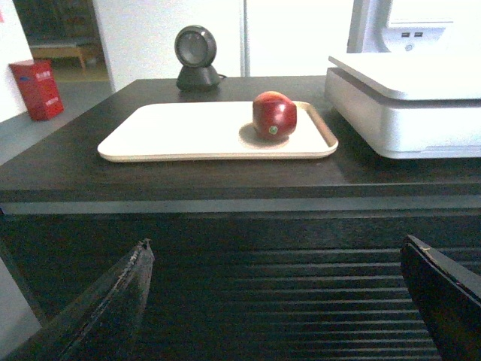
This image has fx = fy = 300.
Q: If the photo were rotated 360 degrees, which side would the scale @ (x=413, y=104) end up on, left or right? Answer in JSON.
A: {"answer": "right"}
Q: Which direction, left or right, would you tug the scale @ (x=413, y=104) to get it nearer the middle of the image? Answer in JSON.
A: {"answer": "left"}
